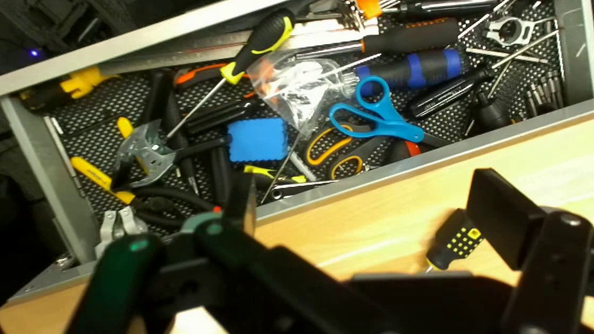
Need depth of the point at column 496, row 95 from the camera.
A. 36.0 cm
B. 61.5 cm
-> B.
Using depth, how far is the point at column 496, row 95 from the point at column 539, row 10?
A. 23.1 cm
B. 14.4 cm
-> B.
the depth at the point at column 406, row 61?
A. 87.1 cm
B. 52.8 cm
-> B.
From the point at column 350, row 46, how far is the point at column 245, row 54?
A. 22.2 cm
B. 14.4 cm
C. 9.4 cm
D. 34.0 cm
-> B.
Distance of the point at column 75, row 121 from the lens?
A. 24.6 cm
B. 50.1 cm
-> B.
